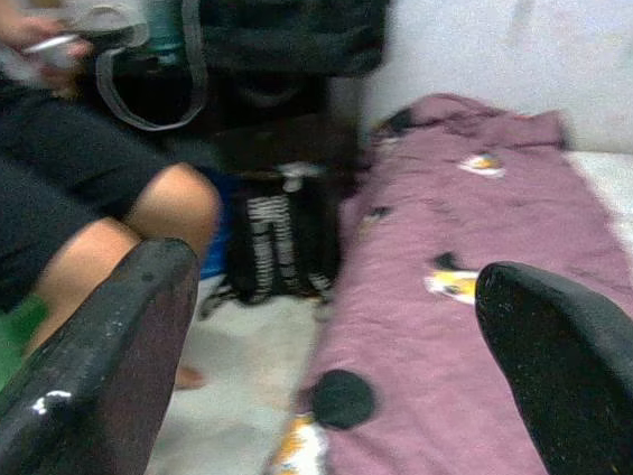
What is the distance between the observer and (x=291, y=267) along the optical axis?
4.104ft

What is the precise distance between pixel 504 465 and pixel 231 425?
66.2 cm

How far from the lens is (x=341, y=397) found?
510 mm

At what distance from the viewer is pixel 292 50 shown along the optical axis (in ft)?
3.037

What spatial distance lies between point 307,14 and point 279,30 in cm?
6.7

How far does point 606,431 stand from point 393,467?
413mm

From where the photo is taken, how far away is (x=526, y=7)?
1.139 meters

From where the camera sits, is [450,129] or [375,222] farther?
[450,129]

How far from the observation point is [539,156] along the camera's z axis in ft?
3.599

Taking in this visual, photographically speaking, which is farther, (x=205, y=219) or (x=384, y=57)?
(x=384, y=57)

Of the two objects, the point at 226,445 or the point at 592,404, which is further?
the point at 226,445

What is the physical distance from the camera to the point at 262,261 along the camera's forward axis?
1234 mm

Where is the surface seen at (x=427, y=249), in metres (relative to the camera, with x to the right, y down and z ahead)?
(0.192, 0.020, 0.783)

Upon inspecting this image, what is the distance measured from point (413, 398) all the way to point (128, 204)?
51.8cm

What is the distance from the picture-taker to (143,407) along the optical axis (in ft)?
0.230

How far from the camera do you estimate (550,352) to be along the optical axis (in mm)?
77

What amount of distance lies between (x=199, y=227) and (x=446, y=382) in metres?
0.461

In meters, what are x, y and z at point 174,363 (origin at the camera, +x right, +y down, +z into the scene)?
(-0.027, 0.024, 0.087)

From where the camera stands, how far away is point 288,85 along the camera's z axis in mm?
976

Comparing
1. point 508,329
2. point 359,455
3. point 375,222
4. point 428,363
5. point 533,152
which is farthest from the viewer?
point 533,152

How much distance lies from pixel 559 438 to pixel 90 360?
0.073 meters

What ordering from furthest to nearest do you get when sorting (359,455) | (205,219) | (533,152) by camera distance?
(533,152), (205,219), (359,455)

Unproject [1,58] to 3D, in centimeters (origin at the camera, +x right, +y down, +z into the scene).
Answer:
(-50.8, -28.9, 72.4)
